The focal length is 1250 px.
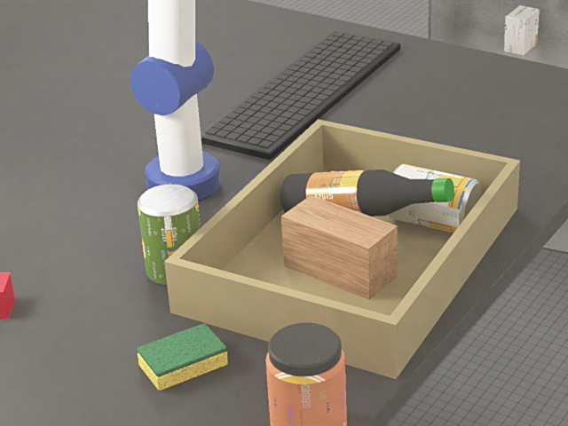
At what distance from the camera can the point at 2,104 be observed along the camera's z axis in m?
2.042

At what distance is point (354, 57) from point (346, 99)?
12.7 centimetres

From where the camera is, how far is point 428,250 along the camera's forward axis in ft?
5.269

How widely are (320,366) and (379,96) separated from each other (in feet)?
2.773

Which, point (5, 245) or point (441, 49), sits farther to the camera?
point (441, 49)

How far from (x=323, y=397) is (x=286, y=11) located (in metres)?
1.206

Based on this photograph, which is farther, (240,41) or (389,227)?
(240,41)

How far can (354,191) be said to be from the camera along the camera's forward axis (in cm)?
159.0

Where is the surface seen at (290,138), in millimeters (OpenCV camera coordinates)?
(10, -111, 1874)

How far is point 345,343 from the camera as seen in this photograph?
1.404 metres

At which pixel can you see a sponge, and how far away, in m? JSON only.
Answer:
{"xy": [182, 356], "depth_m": 1.405}

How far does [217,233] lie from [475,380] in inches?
37.54

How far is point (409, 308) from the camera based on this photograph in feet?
4.536

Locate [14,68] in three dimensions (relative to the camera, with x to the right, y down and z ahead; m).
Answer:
(-0.466, -0.250, 2.160)

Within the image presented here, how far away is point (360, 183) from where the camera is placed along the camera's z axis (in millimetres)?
1588

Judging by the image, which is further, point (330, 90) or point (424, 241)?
point (330, 90)

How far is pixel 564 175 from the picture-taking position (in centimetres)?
175.9

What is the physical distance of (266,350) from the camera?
1450mm

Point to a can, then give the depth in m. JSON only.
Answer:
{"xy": [166, 224], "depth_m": 1.518}
